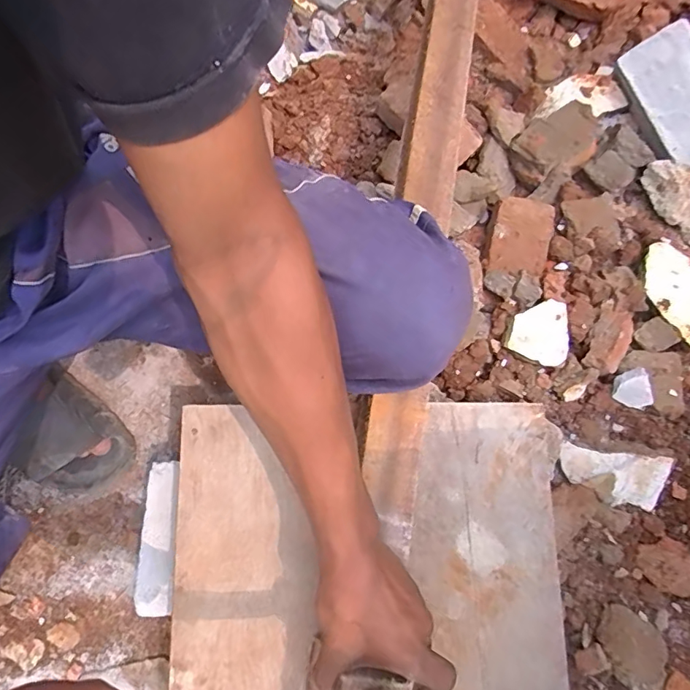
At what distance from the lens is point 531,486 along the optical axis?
54.2 centimetres

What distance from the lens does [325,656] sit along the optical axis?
0.379 metres

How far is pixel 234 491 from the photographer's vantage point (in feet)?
1.579

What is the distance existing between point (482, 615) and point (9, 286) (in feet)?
1.761

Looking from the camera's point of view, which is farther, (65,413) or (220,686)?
(65,413)

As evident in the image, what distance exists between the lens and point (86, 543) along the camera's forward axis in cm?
60.6

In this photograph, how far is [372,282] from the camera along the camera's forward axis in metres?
0.330

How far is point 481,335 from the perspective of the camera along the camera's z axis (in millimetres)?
668

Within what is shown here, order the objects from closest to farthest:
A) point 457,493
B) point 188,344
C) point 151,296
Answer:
point 151,296
point 188,344
point 457,493

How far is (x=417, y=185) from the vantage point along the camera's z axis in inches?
21.06

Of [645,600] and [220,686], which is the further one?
[645,600]

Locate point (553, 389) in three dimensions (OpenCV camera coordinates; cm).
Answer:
(28.4, 6.1, 66.2)

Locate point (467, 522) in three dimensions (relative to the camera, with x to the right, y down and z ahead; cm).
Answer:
(13.2, 19.1, 52.4)

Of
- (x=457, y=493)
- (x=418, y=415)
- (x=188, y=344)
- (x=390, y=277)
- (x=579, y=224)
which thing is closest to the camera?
(x=390, y=277)

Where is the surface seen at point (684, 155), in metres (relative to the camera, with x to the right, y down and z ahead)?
(0.496, -0.276, 0.707)

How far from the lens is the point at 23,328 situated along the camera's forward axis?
0.391m

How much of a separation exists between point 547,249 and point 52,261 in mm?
627

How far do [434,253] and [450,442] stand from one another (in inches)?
10.32

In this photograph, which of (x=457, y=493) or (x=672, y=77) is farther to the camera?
(x=672, y=77)

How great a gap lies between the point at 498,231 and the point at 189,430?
504mm

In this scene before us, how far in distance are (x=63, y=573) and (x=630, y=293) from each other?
0.828 m

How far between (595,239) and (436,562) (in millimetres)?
525

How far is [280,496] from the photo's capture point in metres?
0.491
